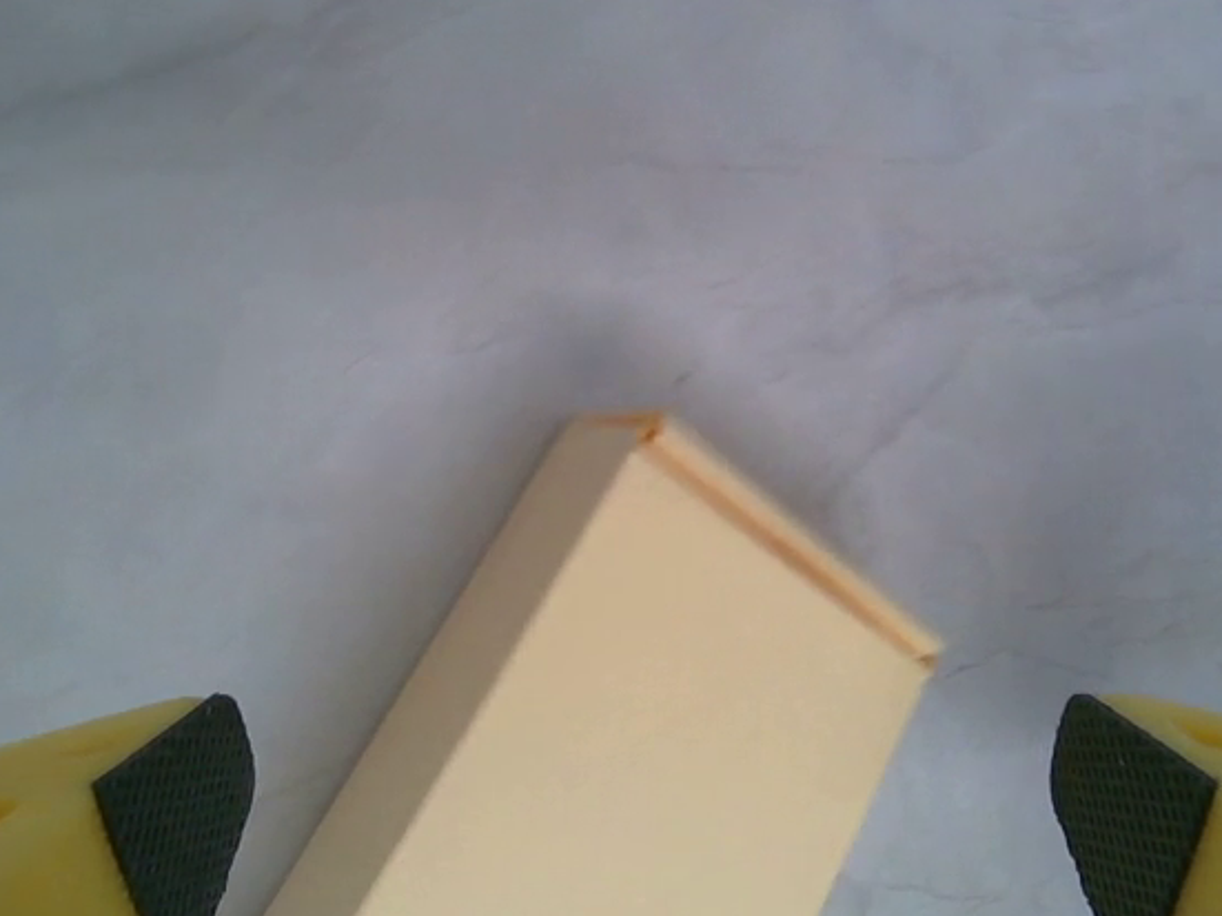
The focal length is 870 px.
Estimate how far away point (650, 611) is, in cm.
17.4
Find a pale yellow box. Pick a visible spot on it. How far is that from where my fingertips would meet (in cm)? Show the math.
Where the fingertips would meet: at (649, 742), depth ≈ 9.3 cm
Pale yellow box: at (637, 741), depth ≈ 17.3 cm
Ahead = object depth - fingertip depth = 17.3 - 9.3 = 8.0 cm
Right of the fingertips ≈ -0.2 cm
Down from the fingertips ≈ 3.0 cm
Straight-line distance = sqrt(ahead^2 + right^2 + down^2) = sqrt(8.0^2 + (-0.2)^2 + 3.0^2) = 8.5 cm
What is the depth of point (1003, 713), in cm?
29.2
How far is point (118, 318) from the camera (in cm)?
16.3
